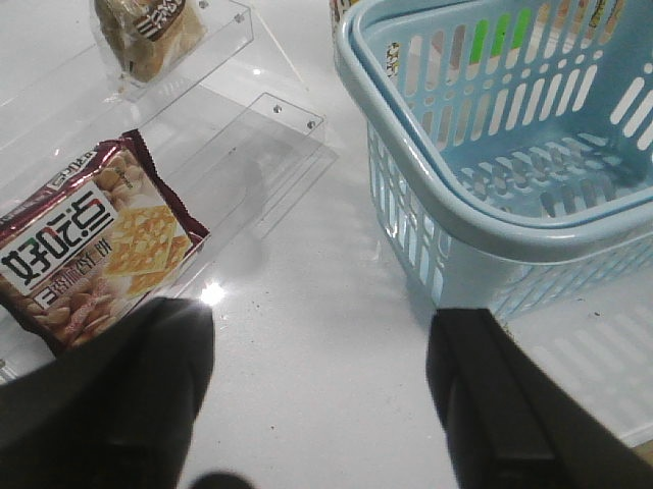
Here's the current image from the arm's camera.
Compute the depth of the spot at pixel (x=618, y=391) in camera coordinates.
approximately 37.3 centimetres
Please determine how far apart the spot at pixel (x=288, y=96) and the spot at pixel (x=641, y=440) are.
approximately 45.9 centimetres
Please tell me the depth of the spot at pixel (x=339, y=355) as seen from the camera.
approximately 39.3 centimetres
